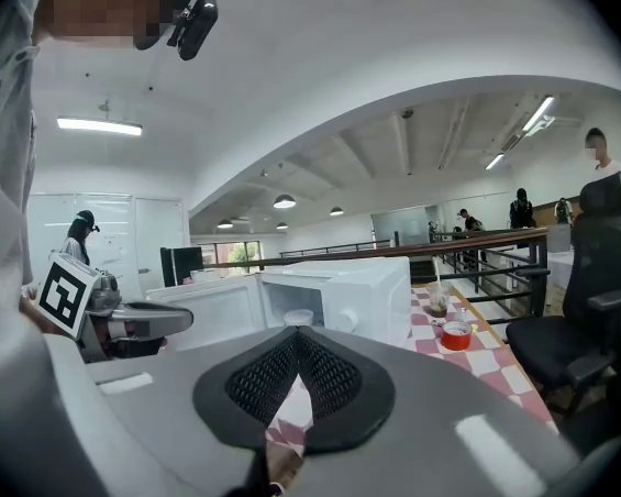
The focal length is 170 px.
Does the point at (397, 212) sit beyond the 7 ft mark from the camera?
yes
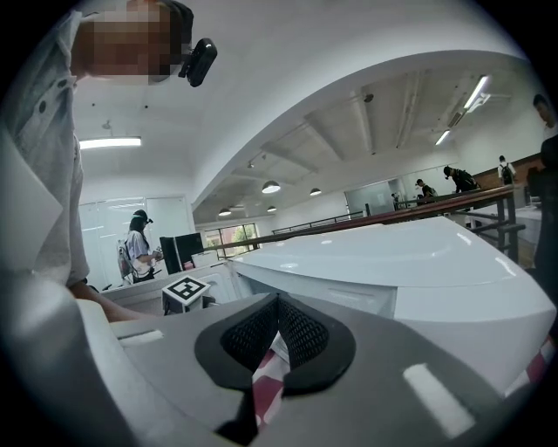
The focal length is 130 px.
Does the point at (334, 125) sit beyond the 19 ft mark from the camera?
no
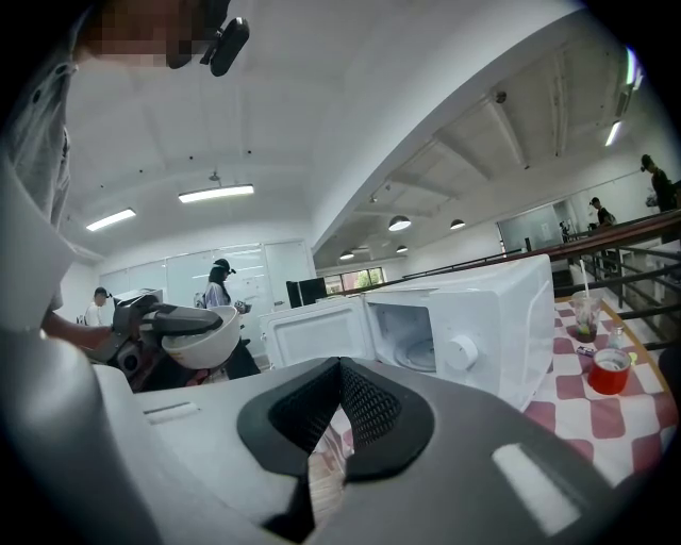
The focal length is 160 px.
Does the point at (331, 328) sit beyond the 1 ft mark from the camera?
yes
